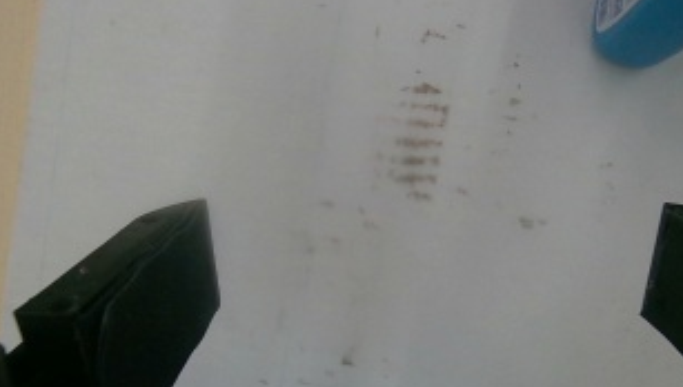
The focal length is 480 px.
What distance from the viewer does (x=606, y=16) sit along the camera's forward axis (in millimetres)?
257

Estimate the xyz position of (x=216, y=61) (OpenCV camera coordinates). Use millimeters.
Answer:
(-80, -86, 324)

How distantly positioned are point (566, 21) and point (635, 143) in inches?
3.37

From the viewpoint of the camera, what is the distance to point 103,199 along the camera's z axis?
13.34 inches

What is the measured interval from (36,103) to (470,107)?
289mm

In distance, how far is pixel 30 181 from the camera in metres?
0.346

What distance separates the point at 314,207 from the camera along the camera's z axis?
1.029 feet

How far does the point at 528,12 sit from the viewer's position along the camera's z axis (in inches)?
11.39

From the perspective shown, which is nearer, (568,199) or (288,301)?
(568,199)

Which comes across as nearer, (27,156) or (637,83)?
(637,83)

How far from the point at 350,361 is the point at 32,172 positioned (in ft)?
0.821

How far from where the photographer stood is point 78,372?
2.48 inches

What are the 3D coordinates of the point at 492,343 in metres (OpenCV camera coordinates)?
(0.096, 0.095, 0.295)

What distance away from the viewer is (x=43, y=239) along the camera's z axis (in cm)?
34.6

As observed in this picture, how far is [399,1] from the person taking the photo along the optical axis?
11.93 inches

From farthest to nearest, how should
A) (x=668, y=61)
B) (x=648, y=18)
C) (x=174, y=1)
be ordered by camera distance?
(x=174, y=1) → (x=668, y=61) → (x=648, y=18)

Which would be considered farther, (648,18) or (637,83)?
(637,83)

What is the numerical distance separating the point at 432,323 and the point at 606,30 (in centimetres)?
19.9

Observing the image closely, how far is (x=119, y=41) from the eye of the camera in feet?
1.100

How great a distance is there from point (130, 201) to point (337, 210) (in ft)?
0.461

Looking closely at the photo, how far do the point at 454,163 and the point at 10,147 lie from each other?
0.308 metres

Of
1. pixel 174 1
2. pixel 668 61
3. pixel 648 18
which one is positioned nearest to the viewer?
pixel 648 18

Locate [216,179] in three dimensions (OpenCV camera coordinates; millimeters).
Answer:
(-80, -9, 325)
